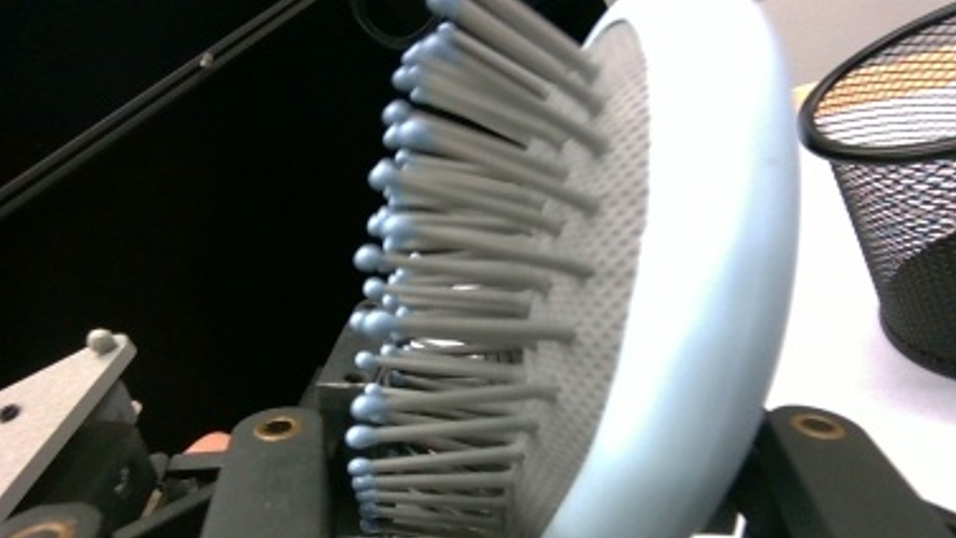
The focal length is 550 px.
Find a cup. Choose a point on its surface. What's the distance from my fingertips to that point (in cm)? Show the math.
Where the fingertips would meet: at (511, 331), depth ≈ 11.2 cm
Cup: at (934, 211), depth ≈ 15.4 cm
Ahead = object depth - fingertip depth = 15.4 - 11.2 = 4.2 cm
Right of the fingertips ≈ 12.2 cm
Down from the fingertips ≈ -3.1 cm
Straight-line distance = √(ahead² + right² + down²) = √(4.2² + 12.2² + (-3.1)²) = 13.3 cm
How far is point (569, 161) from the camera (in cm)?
7.1
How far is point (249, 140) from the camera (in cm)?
116.7
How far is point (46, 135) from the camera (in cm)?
96.6
